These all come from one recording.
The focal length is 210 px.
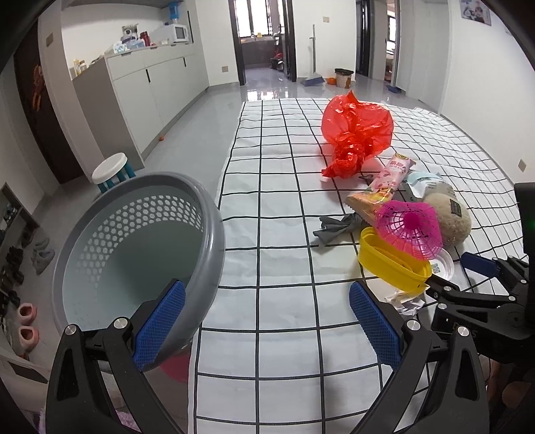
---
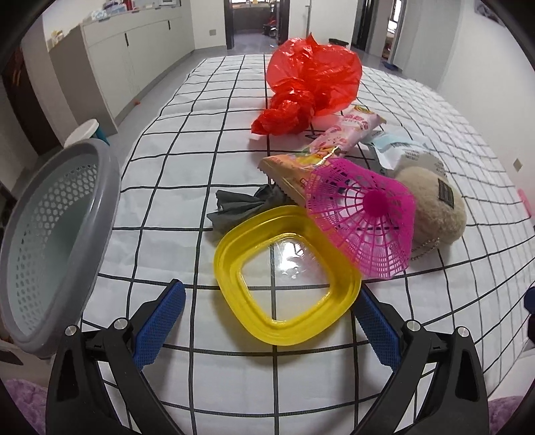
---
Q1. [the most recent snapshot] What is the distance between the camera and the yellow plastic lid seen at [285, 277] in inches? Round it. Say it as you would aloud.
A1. five inches

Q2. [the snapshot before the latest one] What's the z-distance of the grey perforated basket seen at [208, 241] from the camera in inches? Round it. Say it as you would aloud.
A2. seven inches

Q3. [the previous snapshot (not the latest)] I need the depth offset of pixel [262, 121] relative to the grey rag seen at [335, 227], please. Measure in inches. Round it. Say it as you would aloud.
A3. eight inches

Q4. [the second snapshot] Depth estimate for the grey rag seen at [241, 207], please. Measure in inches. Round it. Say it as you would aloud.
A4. five inches

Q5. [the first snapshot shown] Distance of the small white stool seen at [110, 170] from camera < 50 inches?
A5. yes

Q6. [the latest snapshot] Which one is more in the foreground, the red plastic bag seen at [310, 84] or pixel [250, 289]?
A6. pixel [250, 289]

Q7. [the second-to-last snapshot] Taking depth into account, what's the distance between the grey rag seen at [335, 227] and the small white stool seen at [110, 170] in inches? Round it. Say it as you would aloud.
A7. forty-seven inches

